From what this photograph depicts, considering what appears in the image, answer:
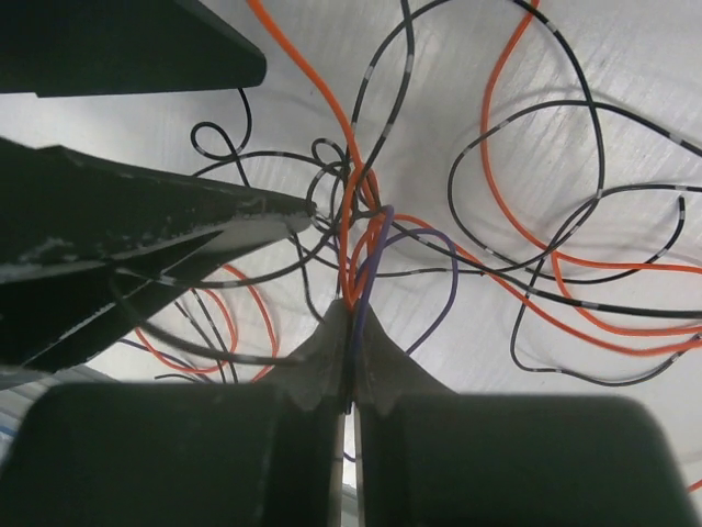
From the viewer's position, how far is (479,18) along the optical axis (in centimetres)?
12.6

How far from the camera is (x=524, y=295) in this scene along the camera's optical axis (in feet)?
0.535

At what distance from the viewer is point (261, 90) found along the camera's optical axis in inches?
5.94

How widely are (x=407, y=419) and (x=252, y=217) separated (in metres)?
0.087

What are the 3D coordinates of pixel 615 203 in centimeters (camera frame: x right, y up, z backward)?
(8.8, 2.2, -14.1)

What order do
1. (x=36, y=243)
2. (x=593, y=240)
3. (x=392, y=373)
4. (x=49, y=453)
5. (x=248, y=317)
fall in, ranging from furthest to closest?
(x=248, y=317), (x=593, y=240), (x=392, y=373), (x=36, y=243), (x=49, y=453)

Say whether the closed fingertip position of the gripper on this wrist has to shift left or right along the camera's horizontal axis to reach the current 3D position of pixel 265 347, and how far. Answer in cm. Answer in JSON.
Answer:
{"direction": "left", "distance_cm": 4.0}

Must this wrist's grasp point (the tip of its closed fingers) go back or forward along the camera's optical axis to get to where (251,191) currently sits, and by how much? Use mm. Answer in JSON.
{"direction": "back", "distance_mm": 42}

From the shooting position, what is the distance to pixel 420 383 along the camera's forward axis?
0.081 m

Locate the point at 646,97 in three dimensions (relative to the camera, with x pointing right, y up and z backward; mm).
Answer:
(87, 51, -126)

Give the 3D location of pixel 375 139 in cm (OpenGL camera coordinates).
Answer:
(0.8, 4.5, -15.0)

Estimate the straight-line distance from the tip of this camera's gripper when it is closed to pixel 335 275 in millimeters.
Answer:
33

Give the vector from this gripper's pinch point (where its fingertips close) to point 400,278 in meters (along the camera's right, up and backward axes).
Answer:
(0.021, 0.014, -0.022)

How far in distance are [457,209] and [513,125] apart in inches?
1.29

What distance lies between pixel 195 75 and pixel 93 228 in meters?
0.088

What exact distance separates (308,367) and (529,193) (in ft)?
0.329

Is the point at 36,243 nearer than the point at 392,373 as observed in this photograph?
Yes

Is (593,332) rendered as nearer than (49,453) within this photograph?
No

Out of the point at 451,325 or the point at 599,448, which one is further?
the point at 451,325

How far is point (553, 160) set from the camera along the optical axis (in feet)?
0.458

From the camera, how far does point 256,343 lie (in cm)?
20.5

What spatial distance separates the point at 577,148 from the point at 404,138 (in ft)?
0.183

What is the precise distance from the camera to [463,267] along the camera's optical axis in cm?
16.4

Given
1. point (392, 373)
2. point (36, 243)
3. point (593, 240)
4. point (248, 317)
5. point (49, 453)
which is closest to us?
point (49, 453)

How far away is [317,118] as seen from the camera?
0.150 metres

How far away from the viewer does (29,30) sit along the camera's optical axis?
0.339ft

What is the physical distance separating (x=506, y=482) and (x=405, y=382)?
2.10 inches
